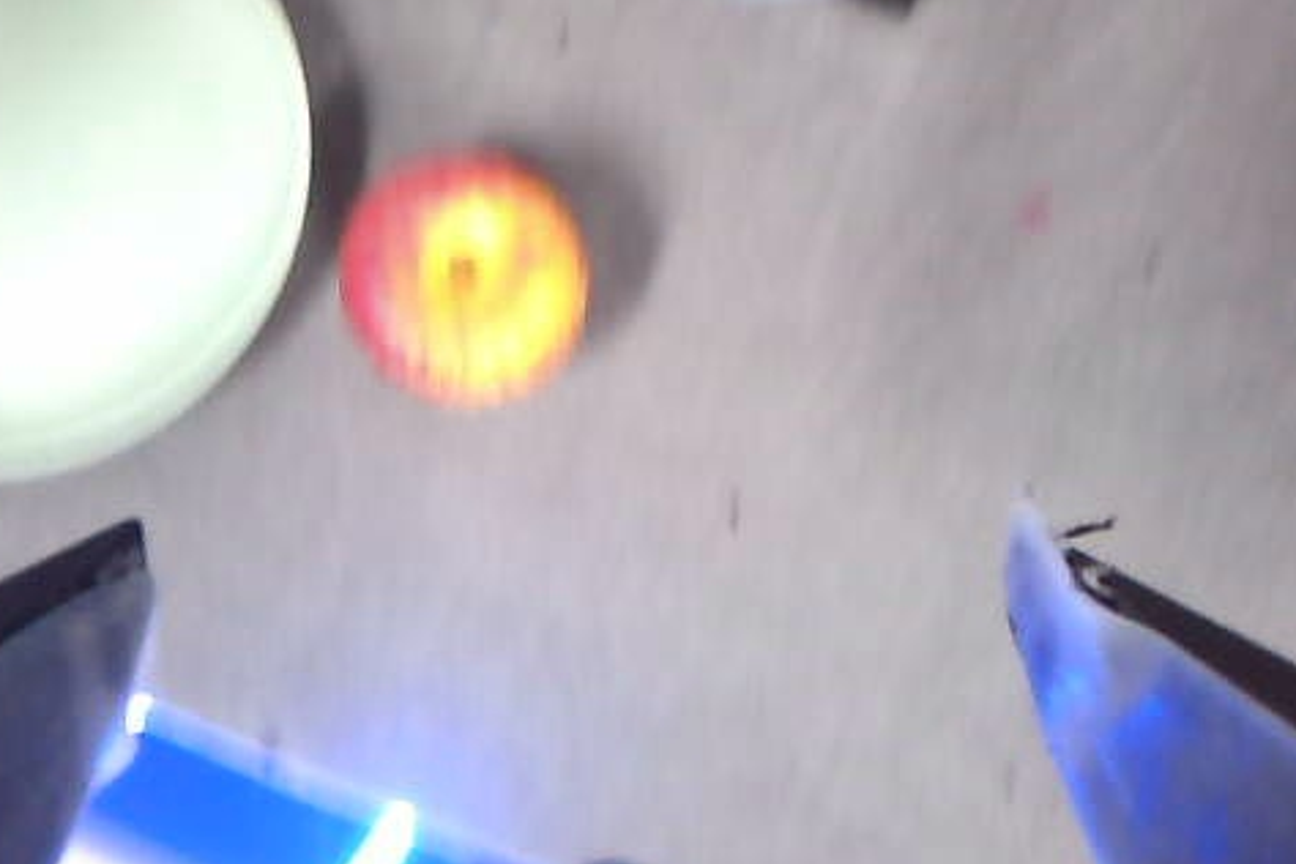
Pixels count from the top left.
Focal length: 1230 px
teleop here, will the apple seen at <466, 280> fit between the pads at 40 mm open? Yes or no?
no

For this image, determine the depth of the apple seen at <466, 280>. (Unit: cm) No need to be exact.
approximately 34 cm

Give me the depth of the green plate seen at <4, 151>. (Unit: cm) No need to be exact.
approximately 41 cm

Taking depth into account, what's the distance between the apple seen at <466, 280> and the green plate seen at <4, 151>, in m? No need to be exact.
approximately 0.18 m

